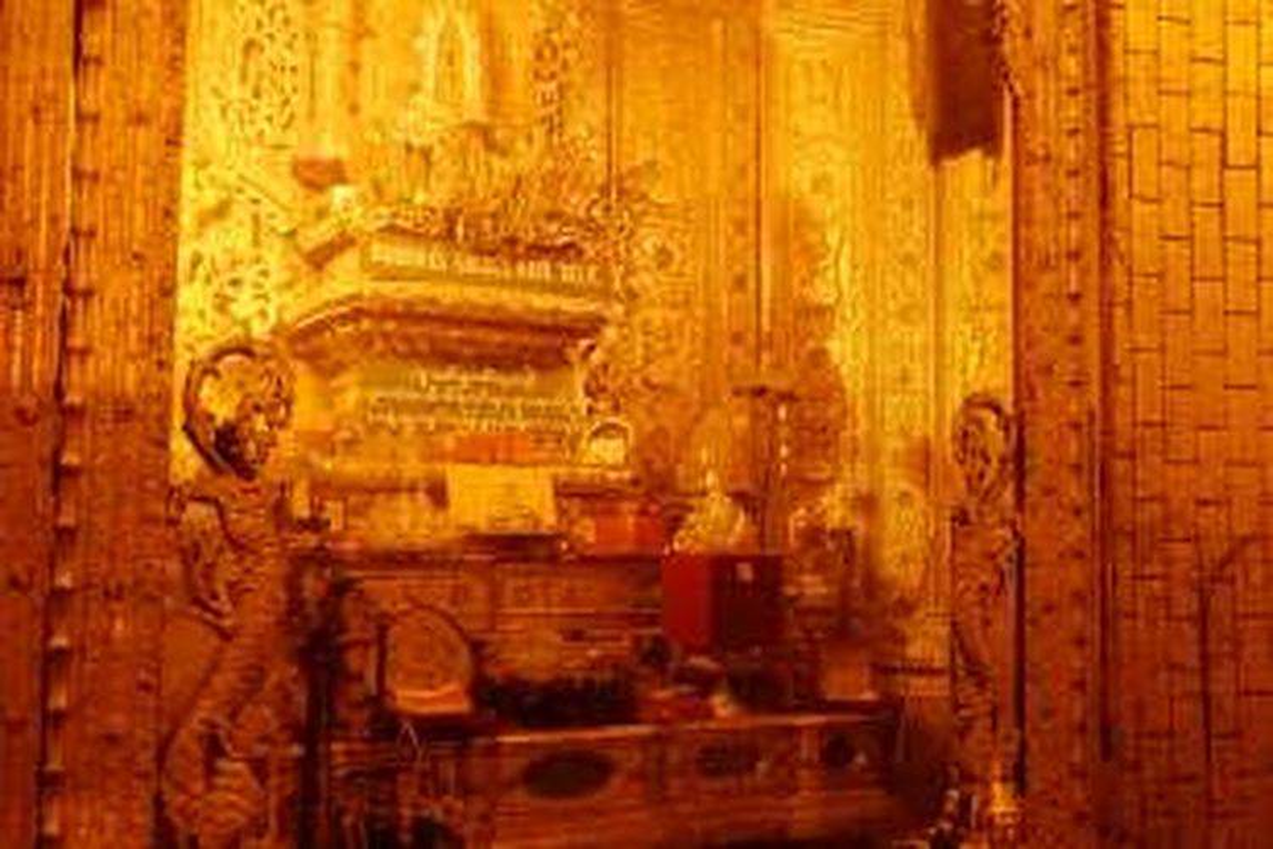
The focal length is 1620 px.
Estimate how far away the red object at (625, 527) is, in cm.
786.7
